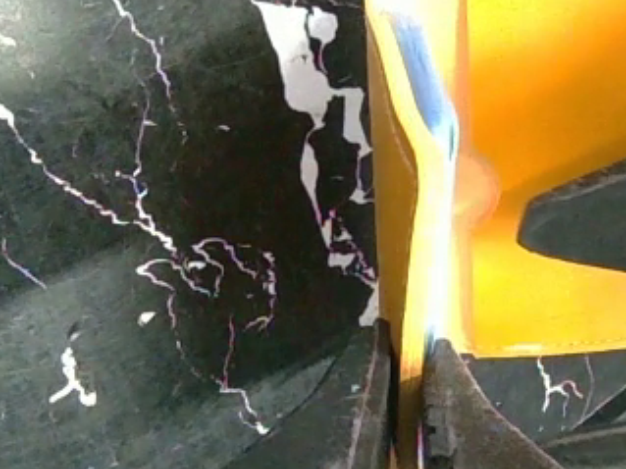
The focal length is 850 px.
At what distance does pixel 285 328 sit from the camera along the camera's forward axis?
0.213 meters

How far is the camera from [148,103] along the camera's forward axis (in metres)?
0.171

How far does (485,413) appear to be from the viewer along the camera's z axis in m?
0.100

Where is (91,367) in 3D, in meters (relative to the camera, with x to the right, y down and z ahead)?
(-0.046, 0.028, 0.186)

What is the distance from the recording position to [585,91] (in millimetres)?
183

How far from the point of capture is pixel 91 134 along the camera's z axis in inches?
6.57

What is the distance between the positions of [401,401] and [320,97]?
0.088 meters

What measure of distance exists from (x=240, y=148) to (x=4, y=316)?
2.27 inches

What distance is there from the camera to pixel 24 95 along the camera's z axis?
0.516 feet

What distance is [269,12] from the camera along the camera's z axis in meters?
0.178

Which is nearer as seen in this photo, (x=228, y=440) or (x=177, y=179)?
(x=177, y=179)

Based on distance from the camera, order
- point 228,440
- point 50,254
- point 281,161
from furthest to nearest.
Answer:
point 228,440, point 281,161, point 50,254

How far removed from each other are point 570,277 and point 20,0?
0.136 meters

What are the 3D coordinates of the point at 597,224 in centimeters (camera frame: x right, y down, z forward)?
(6.0, -0.2, 17.3)

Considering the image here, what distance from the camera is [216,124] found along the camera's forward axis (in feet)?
0.593

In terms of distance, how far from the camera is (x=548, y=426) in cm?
30.7

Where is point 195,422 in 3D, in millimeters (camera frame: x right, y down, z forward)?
(-27, 45, 208)

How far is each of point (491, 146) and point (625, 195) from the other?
36mm

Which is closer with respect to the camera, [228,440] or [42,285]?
[42,285]

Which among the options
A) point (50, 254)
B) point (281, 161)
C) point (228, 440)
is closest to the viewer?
point (50, 254)

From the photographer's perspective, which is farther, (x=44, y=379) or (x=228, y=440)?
(x=228, y=440)

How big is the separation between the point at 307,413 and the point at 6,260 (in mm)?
87

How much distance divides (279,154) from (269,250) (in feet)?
0.077
